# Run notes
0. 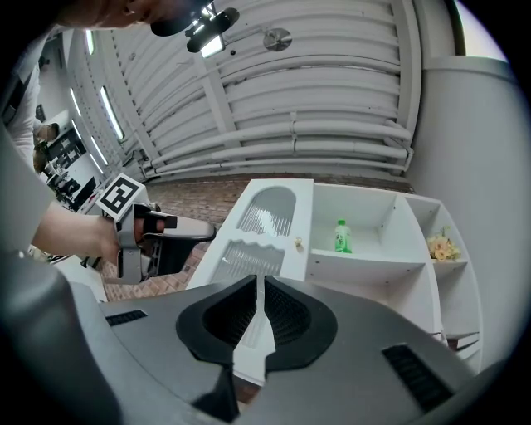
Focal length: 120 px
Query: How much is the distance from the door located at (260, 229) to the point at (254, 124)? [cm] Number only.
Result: 141.5
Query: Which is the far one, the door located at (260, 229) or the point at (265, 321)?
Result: door located at (260, 229)
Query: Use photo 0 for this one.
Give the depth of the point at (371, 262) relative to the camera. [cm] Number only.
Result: 27.3
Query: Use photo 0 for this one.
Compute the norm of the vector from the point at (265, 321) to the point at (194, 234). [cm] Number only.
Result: 23.3
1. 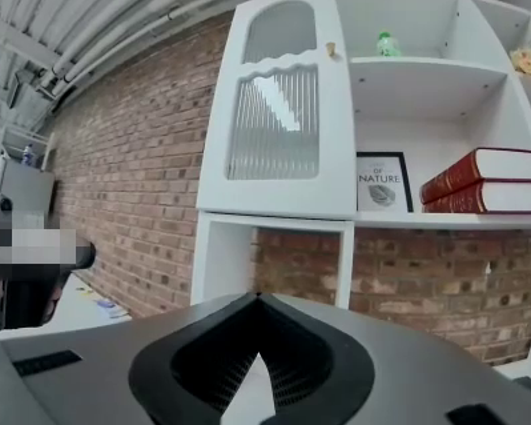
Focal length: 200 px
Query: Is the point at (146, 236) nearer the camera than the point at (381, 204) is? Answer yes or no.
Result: No.
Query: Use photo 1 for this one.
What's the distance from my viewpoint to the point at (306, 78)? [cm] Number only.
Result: 34.9
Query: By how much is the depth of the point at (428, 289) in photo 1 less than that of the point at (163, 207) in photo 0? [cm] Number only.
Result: 80.3
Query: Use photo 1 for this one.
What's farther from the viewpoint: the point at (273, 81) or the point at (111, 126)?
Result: point at (111, 126)
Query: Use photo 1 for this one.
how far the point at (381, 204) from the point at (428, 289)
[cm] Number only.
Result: 31.4
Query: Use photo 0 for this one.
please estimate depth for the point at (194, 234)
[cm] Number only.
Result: 17.3
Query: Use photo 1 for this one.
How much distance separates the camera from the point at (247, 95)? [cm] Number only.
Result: 39.5
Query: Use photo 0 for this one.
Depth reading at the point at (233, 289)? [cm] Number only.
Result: 8.0
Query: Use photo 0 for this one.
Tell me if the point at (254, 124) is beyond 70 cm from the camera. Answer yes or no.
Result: Yes.
